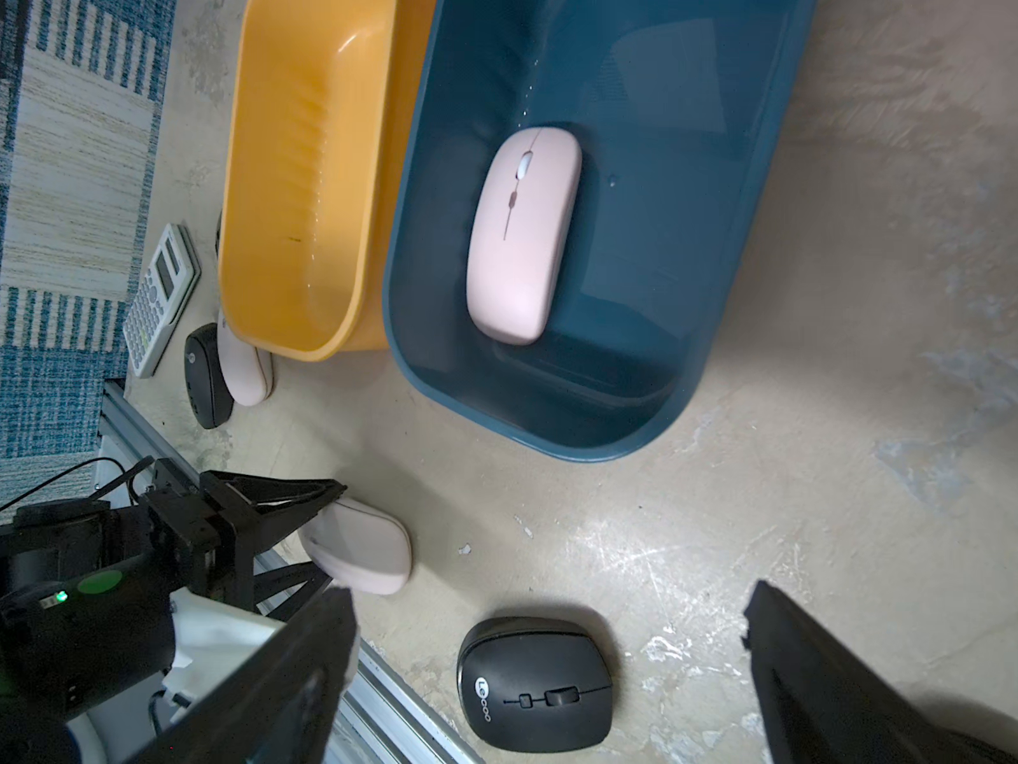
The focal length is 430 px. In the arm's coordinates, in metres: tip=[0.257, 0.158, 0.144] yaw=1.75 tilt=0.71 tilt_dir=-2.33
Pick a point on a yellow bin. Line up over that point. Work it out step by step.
Yellow bin: pixel (329, 56)
Spot straight below the gripper: (673, 512)
Error right in the picture ~ -0.254 m
Error up in the picture ~ 0.305 m
Picture right, in the arm's axes = (cos(yaw), sin(yaw)) = (cos(1.75), sin(1.75)) = (-0.178, 0.984)
Picture up, in the arm's axes = (-sin(yaw), cos(yaw)) = (-0.984, -0.178)
Move = error right * picture right + error up * picture up = -0.254 * (-0.178, 0.984) + 0.305 * (-0.984, -0.178) = (-0.255, -0.304) m
Target = tip + move = (0.257, 0.158) + (-0.255, -0.304) = (0.002, -0.146) m
Distance to move = sqrt((-0.255)**2 + (-0.304)**2) = 0.397 m
Already lined up (within 0.02 m)? 0.397 >= 0.02, so no
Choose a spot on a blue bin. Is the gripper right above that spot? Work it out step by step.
Blue bin: pixel (664, 81)
Spot straight below the gripper: (673, 512)
Error right in the picture ~ 0.004 m
Error up in the picture ~ 0.200 m
Picture right, in the arm's axes = (cos(yaw), sin(yaw)) = (cos(1.75), sin(1.75)) = (-0.178, 0.984)
Picture up, in the arm's axes = (-sin(yaw), cos(yaw)) = (-0.984, -0.178)
Move = error right * picture right + error up * picture up = 0.004 * (-0.178, 0.984) + 0.200 * (-0.984, -0.178) = (-0.198, -0.032) m
Target = tip + move = (0.257, 0.158) + (-0.198, -0.032) = (0.059, 0.126) m
Distance to move = sqrt((-0.198)**2 + (-0.032)**2) = 0.201 m
Lined up (within 0.02 m)? 0.201 >= 0.02, so no
